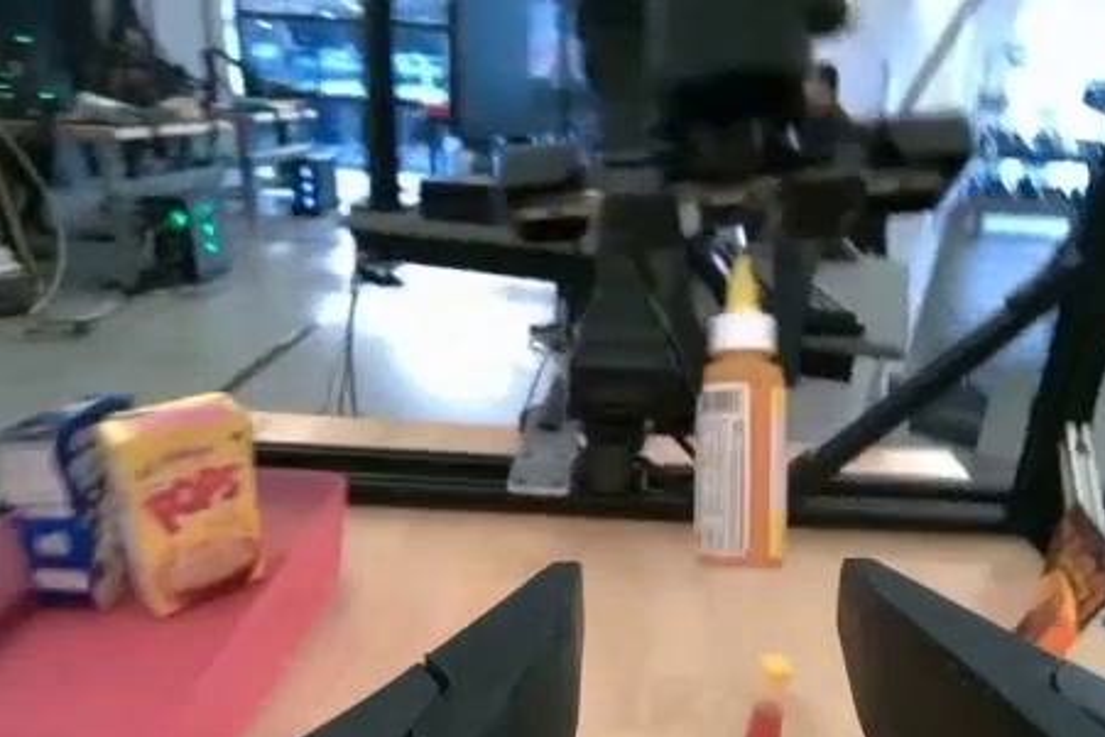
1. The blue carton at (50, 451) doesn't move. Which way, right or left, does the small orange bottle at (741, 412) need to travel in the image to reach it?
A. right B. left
B
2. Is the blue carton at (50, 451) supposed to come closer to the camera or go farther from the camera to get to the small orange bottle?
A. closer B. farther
A
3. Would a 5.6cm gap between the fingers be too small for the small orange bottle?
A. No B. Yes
A
